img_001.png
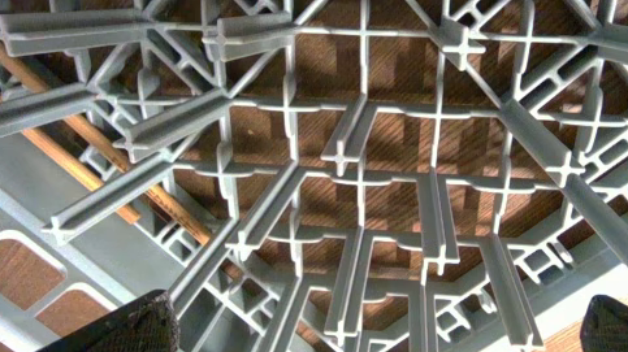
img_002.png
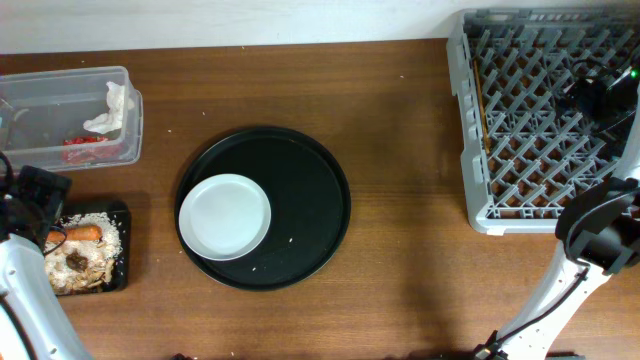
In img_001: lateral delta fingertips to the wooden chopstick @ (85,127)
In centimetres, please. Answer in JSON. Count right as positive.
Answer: {"right_cm": -15.5}
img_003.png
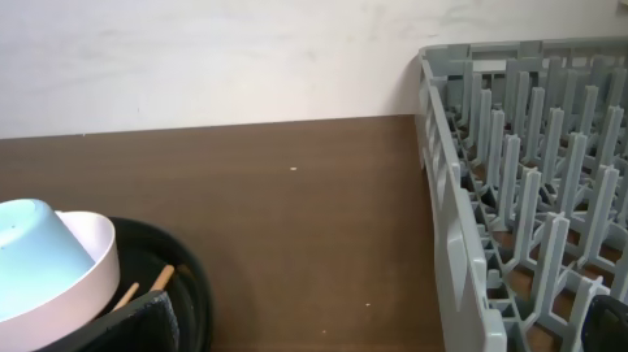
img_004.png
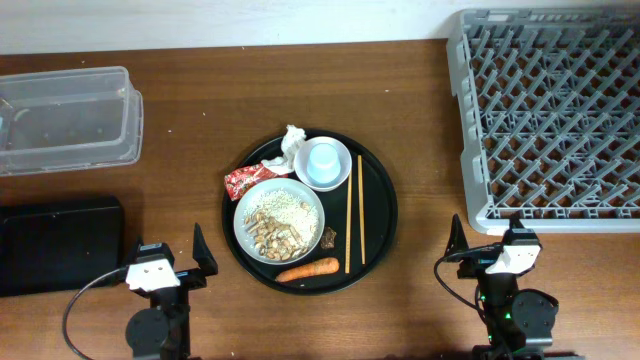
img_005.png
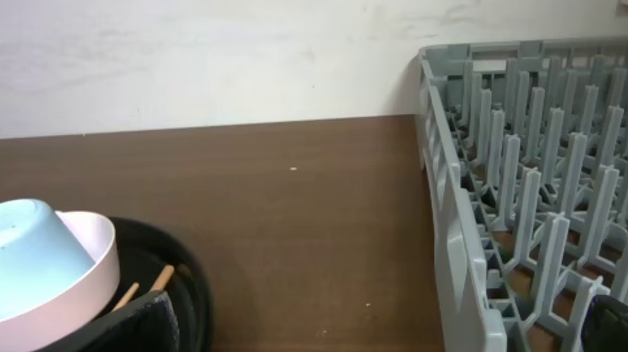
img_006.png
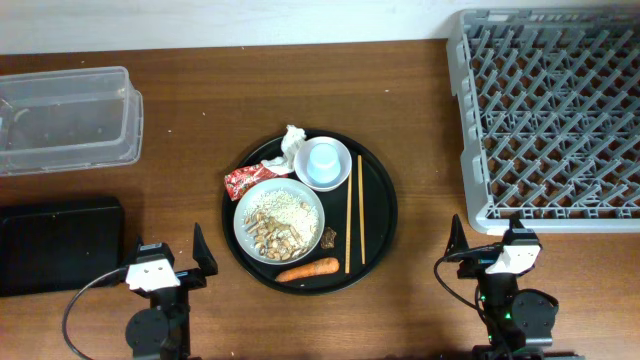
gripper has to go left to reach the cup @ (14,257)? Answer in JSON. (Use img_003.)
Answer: {"answer": true}
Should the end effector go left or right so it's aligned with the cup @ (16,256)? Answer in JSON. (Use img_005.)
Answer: {"answer": "left"}
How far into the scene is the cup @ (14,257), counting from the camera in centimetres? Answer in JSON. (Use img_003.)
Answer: {"answer_cm": 28.0}
